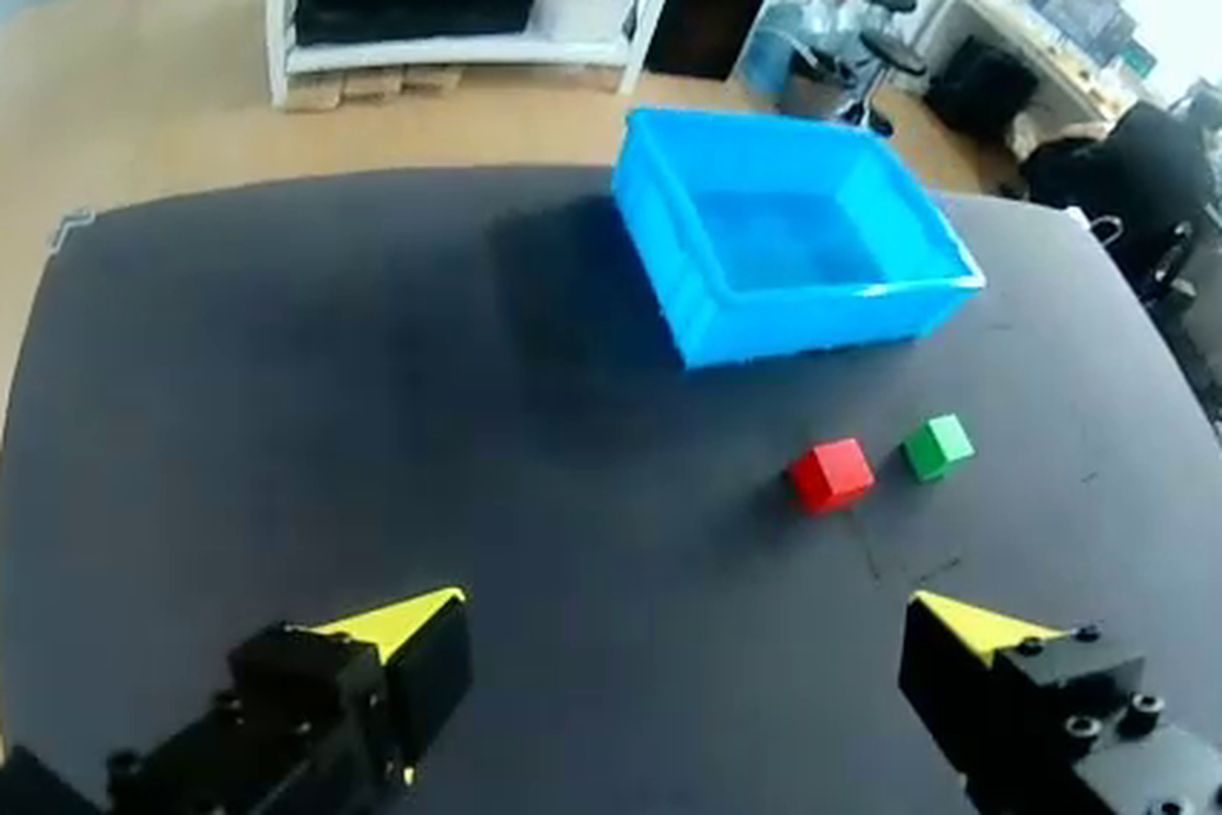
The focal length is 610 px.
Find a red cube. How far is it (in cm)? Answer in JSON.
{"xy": [833, 474], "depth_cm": 31.2}
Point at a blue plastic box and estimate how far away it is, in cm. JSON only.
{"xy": [787, 236], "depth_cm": 44.9}
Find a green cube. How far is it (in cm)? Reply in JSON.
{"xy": [939, 446], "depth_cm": 35.0}
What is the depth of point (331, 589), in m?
0.224
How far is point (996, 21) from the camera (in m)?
2.017
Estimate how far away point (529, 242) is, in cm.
37.1
